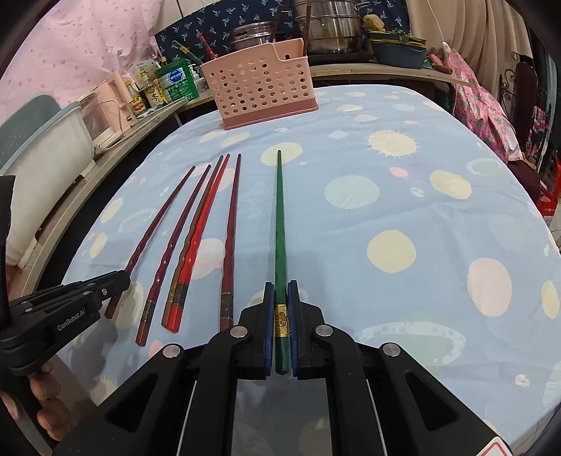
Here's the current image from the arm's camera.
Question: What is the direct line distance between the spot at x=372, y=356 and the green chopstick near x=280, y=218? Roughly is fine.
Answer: 13 cm.

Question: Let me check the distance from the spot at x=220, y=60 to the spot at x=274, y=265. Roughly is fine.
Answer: 35 cm.

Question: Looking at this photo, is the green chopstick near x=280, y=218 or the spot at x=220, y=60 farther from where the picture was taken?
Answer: The spot at x=220, y=60.

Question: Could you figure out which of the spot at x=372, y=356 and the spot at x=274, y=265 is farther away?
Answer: The spot at x=274, y=265.

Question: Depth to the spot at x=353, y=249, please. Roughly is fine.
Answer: 15 cm.

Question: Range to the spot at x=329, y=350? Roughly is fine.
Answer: 7 cm.

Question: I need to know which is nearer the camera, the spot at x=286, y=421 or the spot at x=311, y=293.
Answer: The spot at x=286, y=421.

